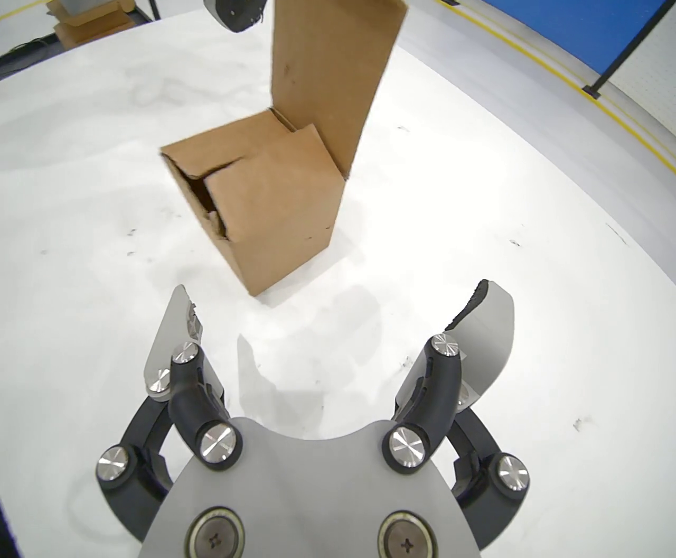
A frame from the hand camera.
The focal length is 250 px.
**Question:** Less than 0.12 m from the camera: is that where the spot at (x=69, y=113) is? True or false?
**Answer:** false

**Question:** Estimate the true distance between the spot at (x=450, y=33) and the carton located at (x=274, y=211).
**Answer:** 2.460 m

**Question:** Determine whether the spot at (x=531, y=194) or the carton located at (x=274, y=211) is closer to the camera.
**Answer:** the carton located at (x=274, y=211)

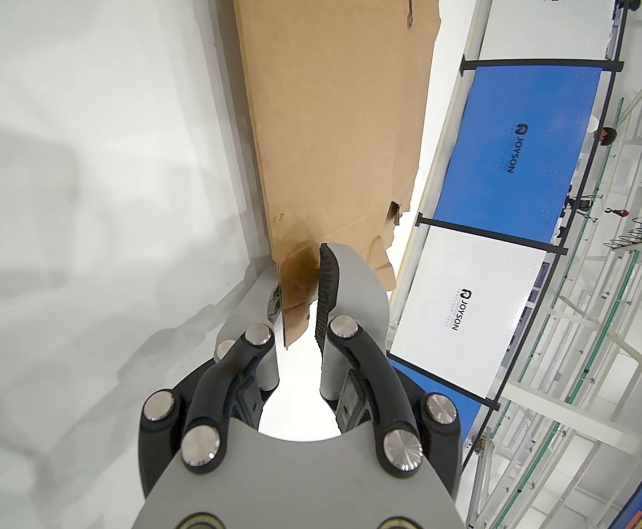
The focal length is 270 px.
**Question:** Less than 0.07 m from the camera: is that where the spot at (x=330, y=269) is? True or false?
**Answer:** false

**Question:** Estimate the true distance between the spot at (x=175, y=330) and the spot at (x=554, y=71).
**Answer:** 3.007 m

**Question:** Determine whether the spot at (x=384, y=520) or the spot at (x=175, y=330) is closer to the camera.
**Answer:** the spot at (x=384, y=520)

